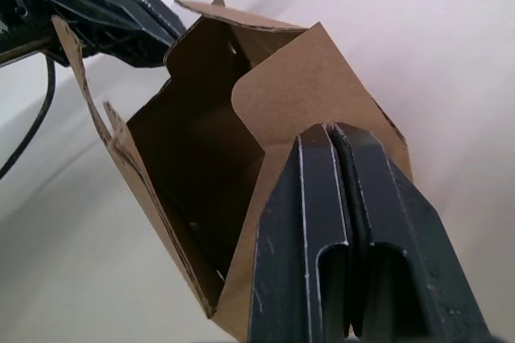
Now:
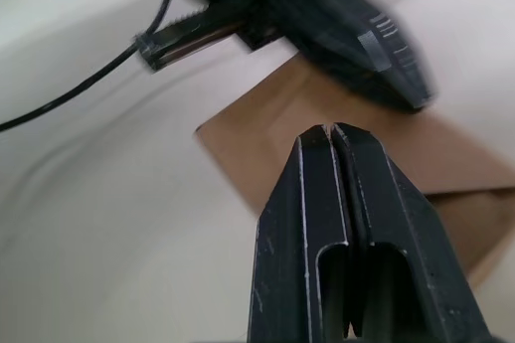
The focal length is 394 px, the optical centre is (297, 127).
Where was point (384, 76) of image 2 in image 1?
moved
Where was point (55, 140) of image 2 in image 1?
[26, 218]
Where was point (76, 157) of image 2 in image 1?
[45, 230]
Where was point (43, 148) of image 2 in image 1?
[15, 228]
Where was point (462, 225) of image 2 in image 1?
hidden
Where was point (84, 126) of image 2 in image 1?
[53, 200]
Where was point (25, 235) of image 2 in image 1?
out of view
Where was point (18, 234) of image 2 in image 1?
out of view
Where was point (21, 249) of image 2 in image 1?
out of view
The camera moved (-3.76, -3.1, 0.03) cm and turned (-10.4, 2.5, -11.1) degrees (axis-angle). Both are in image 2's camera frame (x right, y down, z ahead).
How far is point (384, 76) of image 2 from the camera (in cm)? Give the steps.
Match in image 1: it moved, so can't triangulate
Depth: about 12.4 cm
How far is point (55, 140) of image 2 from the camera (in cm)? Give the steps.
Match in image 1: (26, 218)
Lens distortion: too large to triangulate
Depth: about 25.1 cm
